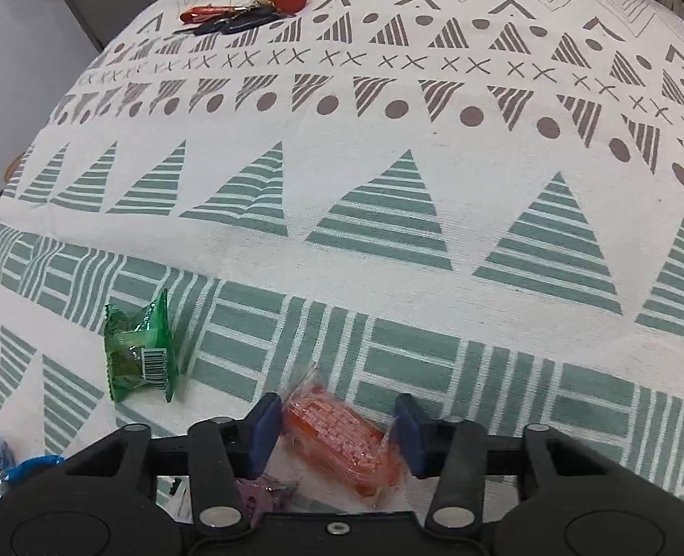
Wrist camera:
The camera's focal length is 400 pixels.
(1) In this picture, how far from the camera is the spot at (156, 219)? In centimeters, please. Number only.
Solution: 23.1
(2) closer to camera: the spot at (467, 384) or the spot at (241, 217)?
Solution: spot at (467, 384)
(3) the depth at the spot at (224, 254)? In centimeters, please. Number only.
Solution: 20.7
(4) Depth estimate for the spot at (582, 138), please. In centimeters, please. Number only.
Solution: 19.2
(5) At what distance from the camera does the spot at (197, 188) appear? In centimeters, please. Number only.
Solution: 23.6
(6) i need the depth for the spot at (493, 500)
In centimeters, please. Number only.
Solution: 12.2
